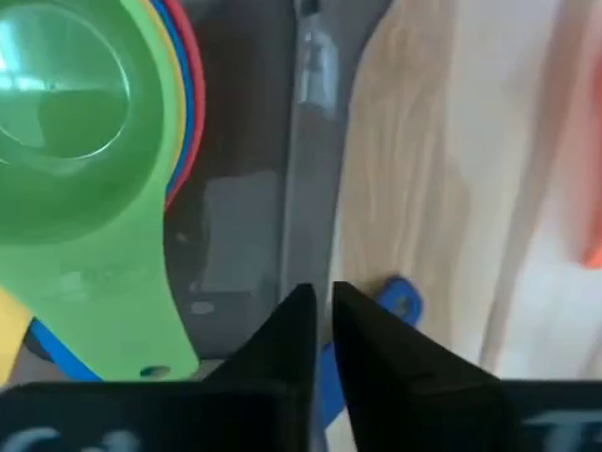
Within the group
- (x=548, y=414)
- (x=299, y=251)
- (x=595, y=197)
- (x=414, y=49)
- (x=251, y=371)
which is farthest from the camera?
(x=595, y=197)

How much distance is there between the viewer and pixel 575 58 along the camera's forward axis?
0.18 meters

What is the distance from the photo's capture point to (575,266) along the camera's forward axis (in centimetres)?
22.6

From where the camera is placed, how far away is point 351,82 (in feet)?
0.55

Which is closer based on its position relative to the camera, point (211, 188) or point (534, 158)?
point (211, 188)

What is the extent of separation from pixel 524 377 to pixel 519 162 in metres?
0.14

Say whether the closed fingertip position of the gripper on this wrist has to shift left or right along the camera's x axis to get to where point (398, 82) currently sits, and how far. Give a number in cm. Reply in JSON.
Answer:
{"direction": "right", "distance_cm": 3.4}

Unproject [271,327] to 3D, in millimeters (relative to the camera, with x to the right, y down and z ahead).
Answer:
(-6, 19, 77)

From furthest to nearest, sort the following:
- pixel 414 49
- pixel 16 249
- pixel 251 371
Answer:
pixel 414 49 → pixel 16 249 → pixel 251 371

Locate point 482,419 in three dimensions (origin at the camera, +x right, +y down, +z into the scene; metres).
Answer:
(0.018, 0.019, 0.040)

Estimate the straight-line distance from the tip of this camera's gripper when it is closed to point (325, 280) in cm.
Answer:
9.1

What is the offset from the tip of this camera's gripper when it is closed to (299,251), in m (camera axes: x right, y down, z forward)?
(-0.007, -0.008, 0.082)

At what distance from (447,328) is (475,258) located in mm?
44

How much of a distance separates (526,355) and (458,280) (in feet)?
0.26

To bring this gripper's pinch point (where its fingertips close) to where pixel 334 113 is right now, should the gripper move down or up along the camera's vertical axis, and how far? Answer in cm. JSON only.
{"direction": "up", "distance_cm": 6.7}

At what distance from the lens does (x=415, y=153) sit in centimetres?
18.4

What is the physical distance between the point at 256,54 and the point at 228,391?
0.15 meters

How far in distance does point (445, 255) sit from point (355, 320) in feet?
0.46

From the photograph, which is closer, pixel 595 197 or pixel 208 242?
pixel 208 242

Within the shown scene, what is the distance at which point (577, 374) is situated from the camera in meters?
0.26

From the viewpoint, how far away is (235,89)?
159 mm

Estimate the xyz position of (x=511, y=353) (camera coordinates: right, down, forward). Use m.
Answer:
(0.124, 0.075, 0.243)

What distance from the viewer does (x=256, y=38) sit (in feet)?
0.51

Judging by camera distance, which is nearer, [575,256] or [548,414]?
[548,414]

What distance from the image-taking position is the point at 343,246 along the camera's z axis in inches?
7.68

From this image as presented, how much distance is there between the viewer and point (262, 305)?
0.20m

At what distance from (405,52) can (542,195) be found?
102 mm
